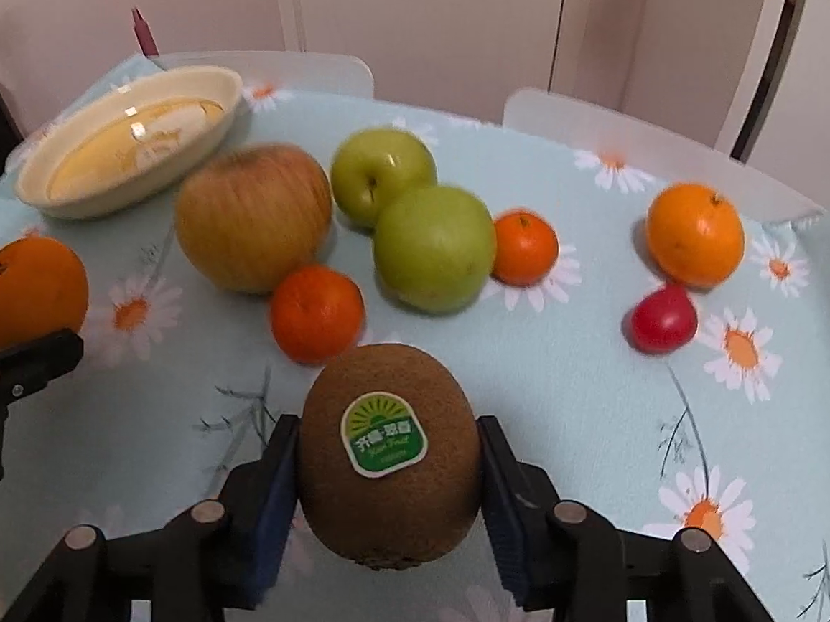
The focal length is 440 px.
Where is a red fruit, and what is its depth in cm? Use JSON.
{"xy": [664, 321], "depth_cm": 16.7}
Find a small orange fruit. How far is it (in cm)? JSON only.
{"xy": [34, 285], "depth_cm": 12.8}
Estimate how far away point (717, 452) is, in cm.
14.7
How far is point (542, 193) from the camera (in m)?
0.25
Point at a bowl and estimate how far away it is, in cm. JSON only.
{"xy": [177, 130], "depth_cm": 30.8}
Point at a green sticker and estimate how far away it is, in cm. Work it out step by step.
Position in the image: (381, 431)
Edges: (345, 446), (416, 418)
Apparent size = sqrt((416 - 345)^2 + (446 - 418)^2) = 76 px
True size: about 1.7 cm
Depth = focal length * true size / apparent size = 440 * 1.7 / 76 = 9.8 cm
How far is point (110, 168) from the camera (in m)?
0.28
